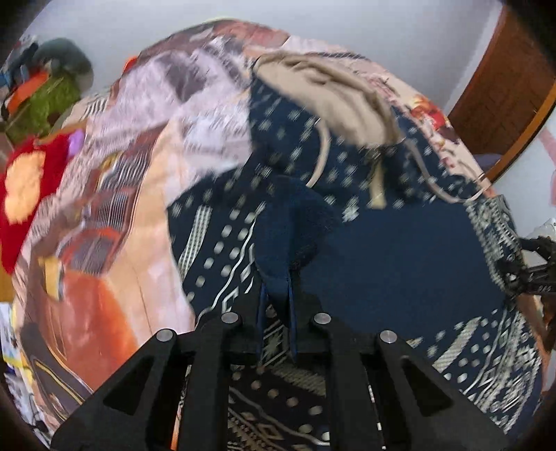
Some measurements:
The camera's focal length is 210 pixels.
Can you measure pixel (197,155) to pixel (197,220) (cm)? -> 8.3 cm
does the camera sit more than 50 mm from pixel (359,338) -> yes
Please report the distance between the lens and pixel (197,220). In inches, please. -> 8.1 in
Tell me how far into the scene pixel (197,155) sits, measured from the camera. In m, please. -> 0.233 m
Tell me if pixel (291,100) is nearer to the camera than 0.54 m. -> yes
